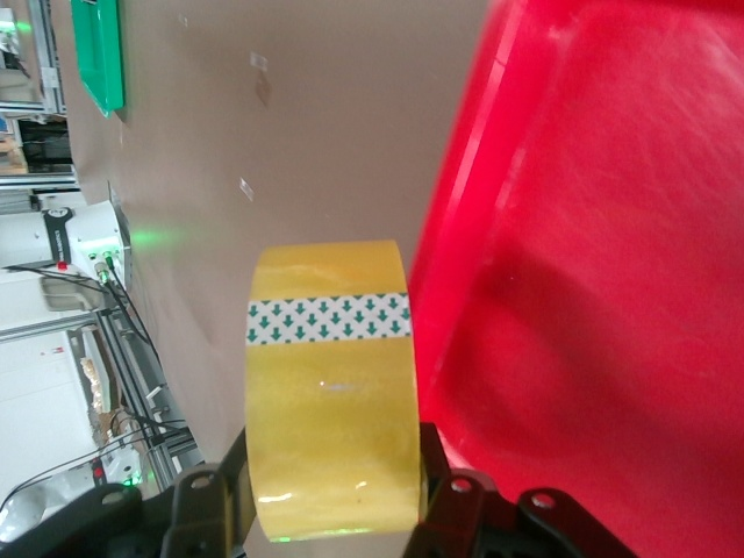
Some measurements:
How wide do my fingers need to spread to hold the tape at pixel 331,407? Reply in plain English.
Answer: Roughly 4.5 cm.
Actual length of the tape at pixel 331,407, please. Reply in plain English.
Answer: Around 8.9 cm, longest side.
I want to know how far the plain red tray at pixel 577,279 is from the tape at pixel 331,407. Reply in plain English.
Answer: It comes to 14.6 cm.
Which of the two, the plain red tray at pixel 577,279 or the green tray at pixel 105,92, is further from the camera? Reply in plain English.
Answer: Probably the green tray.
